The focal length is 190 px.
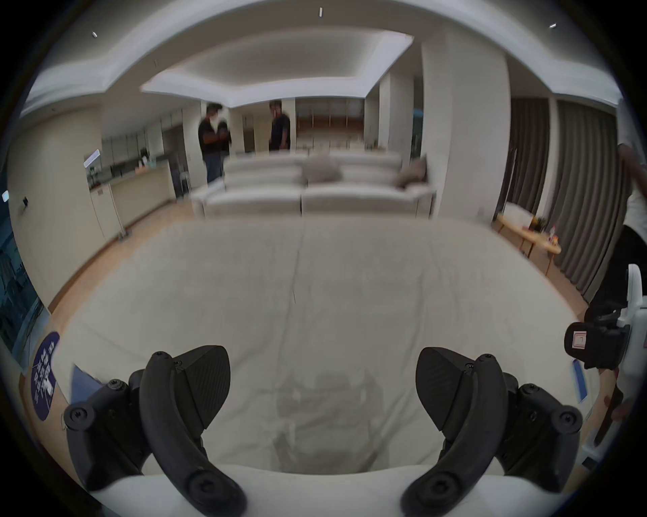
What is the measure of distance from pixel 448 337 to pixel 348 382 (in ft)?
0.788

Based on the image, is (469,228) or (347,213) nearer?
(469,228)

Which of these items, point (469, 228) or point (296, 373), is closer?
point (296, 373)

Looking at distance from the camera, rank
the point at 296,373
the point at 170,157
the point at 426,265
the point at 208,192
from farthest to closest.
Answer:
the point at 170,157, the point at 208,192, the point at 426,265, the point at 296,373

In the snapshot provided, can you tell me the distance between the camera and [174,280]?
501 millimetres

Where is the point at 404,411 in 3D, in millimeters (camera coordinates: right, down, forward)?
(132, 249, 228)

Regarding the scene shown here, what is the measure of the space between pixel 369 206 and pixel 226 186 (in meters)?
1.858

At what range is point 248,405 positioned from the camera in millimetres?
238

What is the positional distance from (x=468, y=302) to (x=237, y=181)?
2.612 metres

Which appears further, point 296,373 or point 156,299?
point 156,299

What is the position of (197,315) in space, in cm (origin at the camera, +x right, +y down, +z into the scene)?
(-31.1, 13.8, 39.4)

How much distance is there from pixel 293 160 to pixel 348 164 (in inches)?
26.45

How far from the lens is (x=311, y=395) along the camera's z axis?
26.2cm

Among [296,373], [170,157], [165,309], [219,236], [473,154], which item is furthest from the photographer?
[170,157]

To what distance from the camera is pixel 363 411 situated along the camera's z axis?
236 millimetres

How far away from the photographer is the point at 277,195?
1.857 metres

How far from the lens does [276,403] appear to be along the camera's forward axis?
0.248m

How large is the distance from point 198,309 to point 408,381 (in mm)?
493

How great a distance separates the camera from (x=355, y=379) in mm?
286

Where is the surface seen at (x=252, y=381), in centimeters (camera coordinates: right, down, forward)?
(-12.5, 21.5, 27.7)

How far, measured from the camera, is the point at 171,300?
16.83 inches

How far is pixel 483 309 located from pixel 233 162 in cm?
278.6

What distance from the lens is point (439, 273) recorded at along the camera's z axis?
0.529 metres
